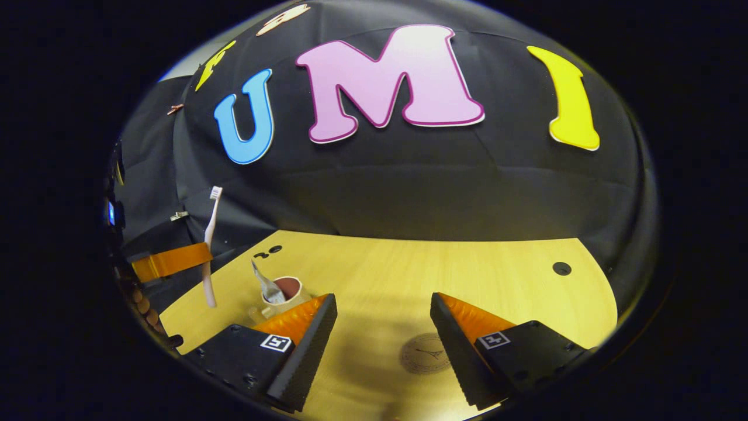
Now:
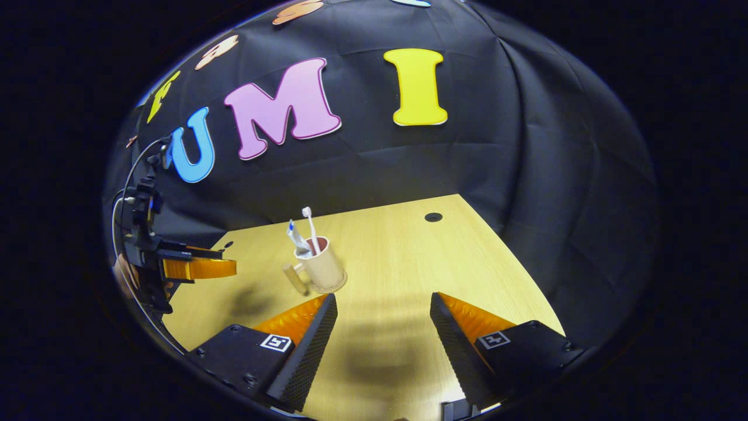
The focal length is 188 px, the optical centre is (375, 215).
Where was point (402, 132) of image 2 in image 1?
[552, 151]
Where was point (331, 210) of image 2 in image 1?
[427, 236]
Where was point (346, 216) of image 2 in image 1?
[452, 250]
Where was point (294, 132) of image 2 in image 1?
[408, 113]
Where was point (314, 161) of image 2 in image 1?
[431, 163]
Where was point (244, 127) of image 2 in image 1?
[323, 94]
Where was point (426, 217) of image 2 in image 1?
[555, 268]
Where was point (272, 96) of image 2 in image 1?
[374, 57]
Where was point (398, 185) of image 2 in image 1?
[527, 220]
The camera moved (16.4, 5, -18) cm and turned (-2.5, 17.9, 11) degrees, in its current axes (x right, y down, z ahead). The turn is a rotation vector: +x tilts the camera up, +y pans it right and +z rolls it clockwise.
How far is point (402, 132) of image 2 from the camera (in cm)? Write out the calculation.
Same point in image 1: (552, 151)
Lens distortion: too large to triangulate
Depth ≈ 49.7 cm
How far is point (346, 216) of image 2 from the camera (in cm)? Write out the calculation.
Same point in image 1: (452, 250)
Lens distortion: too large to triangulate
Depth ≈ 66.2 cm
